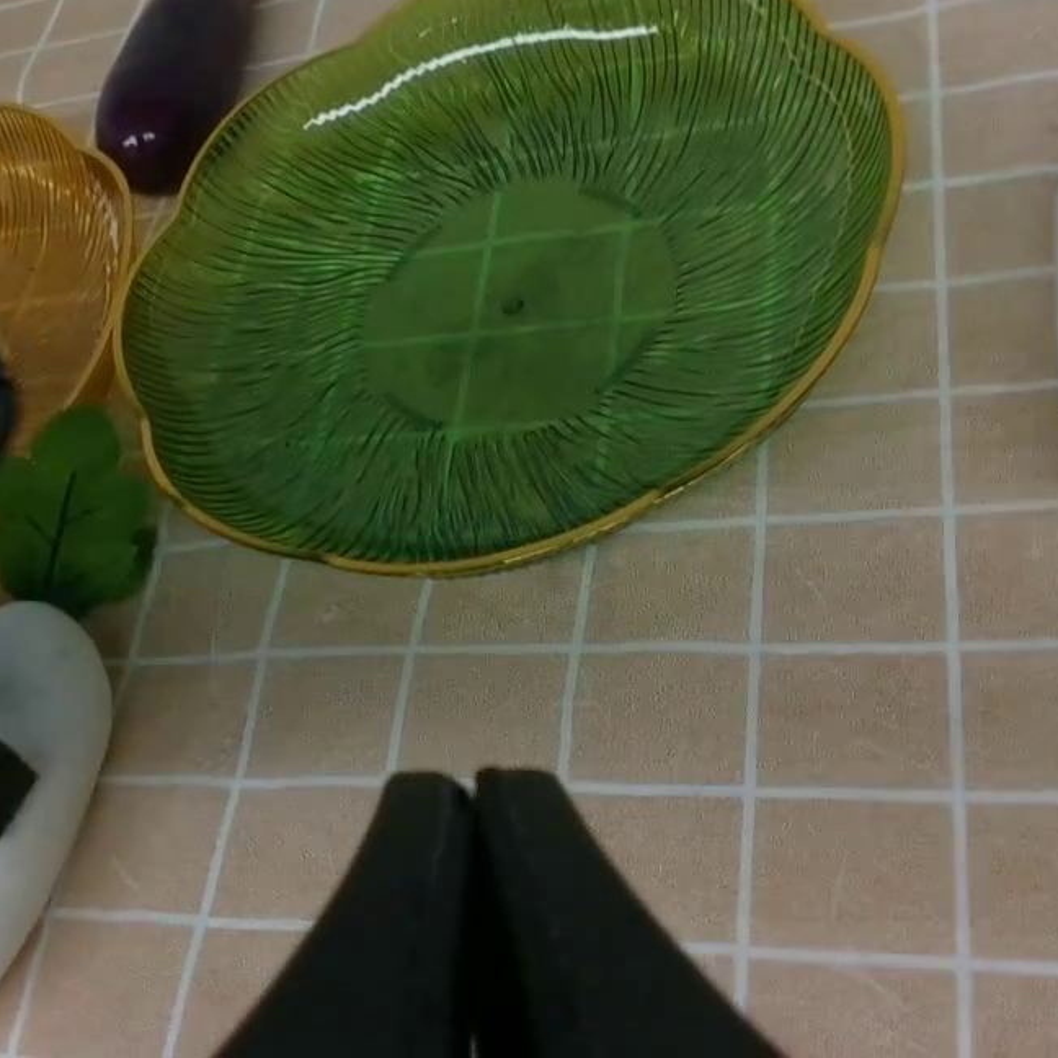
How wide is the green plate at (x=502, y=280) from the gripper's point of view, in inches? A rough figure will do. 10 inches
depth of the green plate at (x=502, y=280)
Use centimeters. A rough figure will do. 49 centimeters
